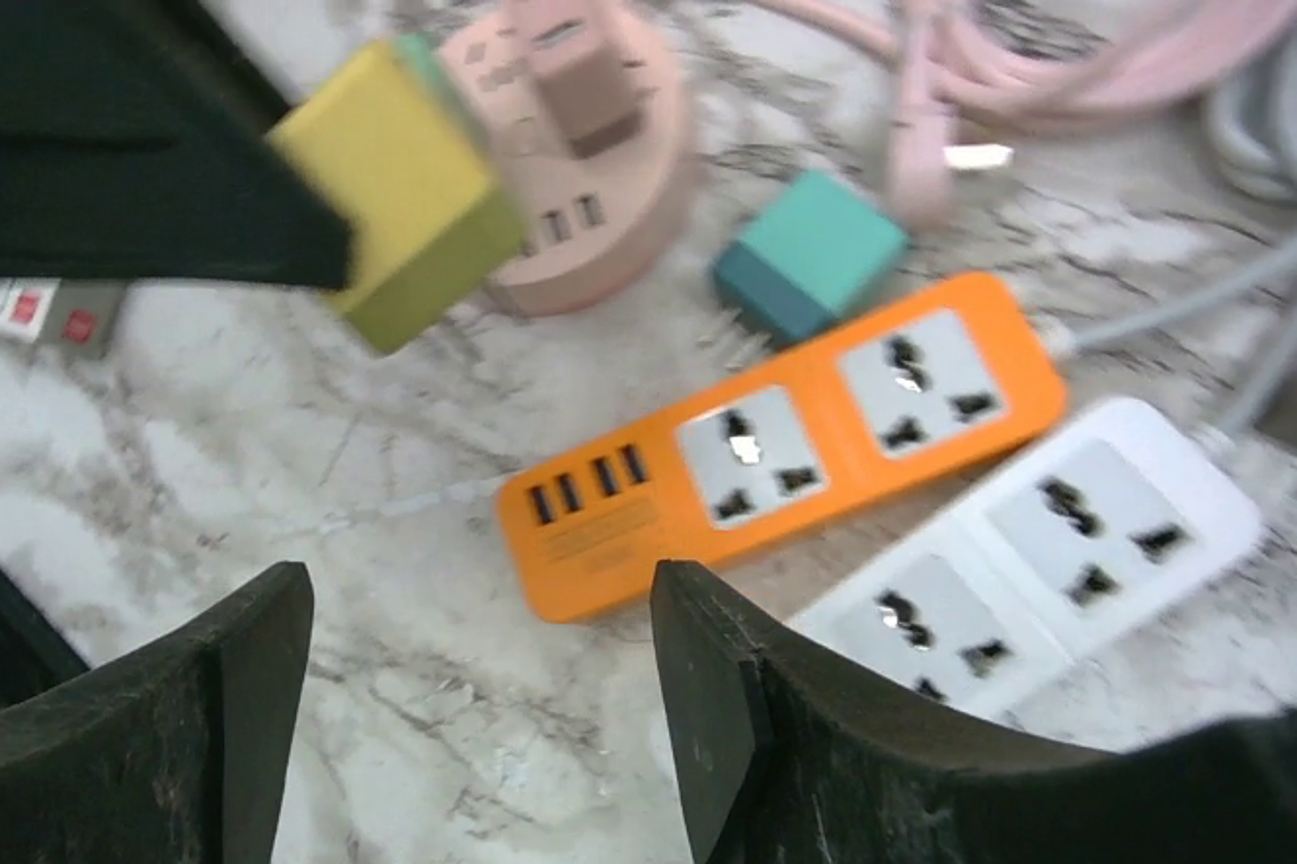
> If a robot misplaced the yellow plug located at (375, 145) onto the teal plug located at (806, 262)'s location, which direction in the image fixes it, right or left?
left
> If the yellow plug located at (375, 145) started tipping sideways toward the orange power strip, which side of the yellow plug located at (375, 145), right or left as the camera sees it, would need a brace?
right
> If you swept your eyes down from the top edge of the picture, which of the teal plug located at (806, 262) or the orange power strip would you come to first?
the teal plug
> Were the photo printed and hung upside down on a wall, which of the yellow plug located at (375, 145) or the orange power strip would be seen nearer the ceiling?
the orange power strip
